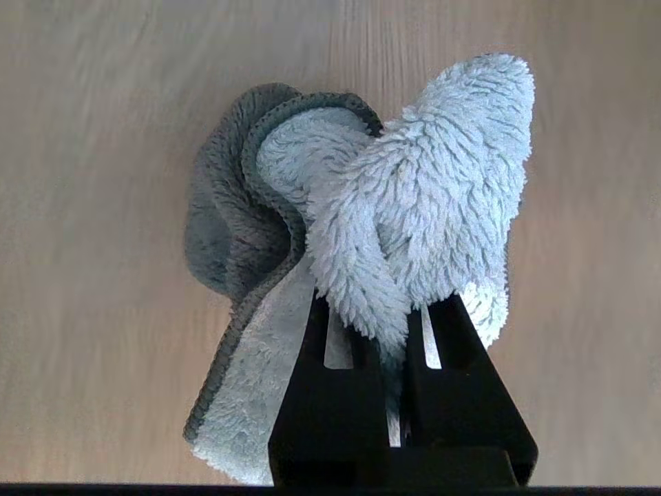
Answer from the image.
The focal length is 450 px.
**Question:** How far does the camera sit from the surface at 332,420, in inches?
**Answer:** Around 2.9 inches.

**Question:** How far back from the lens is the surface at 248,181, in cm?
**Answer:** Somewhere near 12.8 centimetres.

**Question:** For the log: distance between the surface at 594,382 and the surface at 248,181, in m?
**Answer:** I get 0.294 metres.

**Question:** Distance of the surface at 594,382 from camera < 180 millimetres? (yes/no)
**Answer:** No.

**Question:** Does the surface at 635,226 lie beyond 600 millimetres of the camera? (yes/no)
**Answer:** No.

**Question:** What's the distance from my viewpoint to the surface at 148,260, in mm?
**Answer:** I'd say 207 millimetres.

